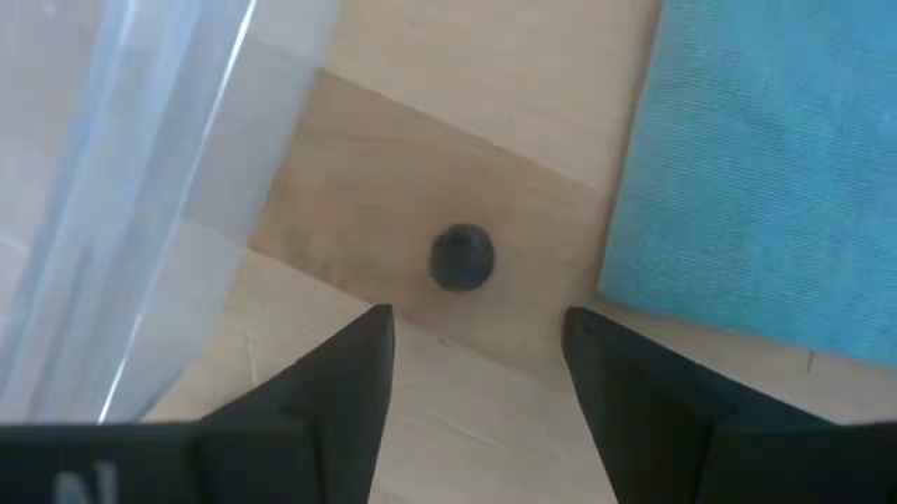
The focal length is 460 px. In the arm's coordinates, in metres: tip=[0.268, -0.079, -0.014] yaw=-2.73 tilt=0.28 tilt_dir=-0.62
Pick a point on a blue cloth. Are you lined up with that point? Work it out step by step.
Blue cloth: pixel (764, 156)
Going straight down, the gripper lands at: (490, 327)
Offset right in the picture ≈ 0.055 m
Offset up in the picture ≈ 0.039 m
Picture right, in the arm's axes = (cos(yaw), sin(yaw)) = (cos(-2.73), sin(-2.73)) = (-0.916, -0.400)
Picture up, in the arm's axes = (-sin(yaw), cos(yaw)) = (0.400, -0.916)
Move = offset right * picture right + offset up * picture up = 0.055 * (-0.916, -0.400) + 0.039 * (0.400, -0.916) = (-0.035, -0.058) m
New position = tip + move = (0.268, -0.079) + (-0.035, -0.058) = (0.233, -0.137) m
Length of the move = sqrt((-0.035)^2 + (-0.058)^2) = 0.068 m
Lined up (within 0.02 m)? 0.068 >= 0.02, so no
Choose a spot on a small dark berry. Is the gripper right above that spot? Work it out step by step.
Small dark berry: pixel (461, 259)
Going straight down, the gripper lands at: (490, 327)
Offset right in the picture ≈ -0.006 m
Offset up in the picture ≈ 0.017 m
Picture right, in the arm's axes = (cos(yaw), sin(yaw)) = (cos(-2.73), sin(-2.73)) = (-0.916, -0.400)
Picture up, in the arm's axes = (-sin(yaw), cos(yaw)) = (0.400, -0.916)
Move = offset right * picture right + offset up * picture up = -0.006 * (-0.916, -0.400) + 0.017 * (0.400, -0.916) = (0.012, -0.013) m
New position = tip + move = (0.268, -0.079) + (0.012, -0.013) = (0.280, -0.092) m
Length of the move = sqrt(0.012^2 + (-0.013)^2) = 0.018 m
Lined up (within 0.02 m)? 0.018 < 0.02, so yes
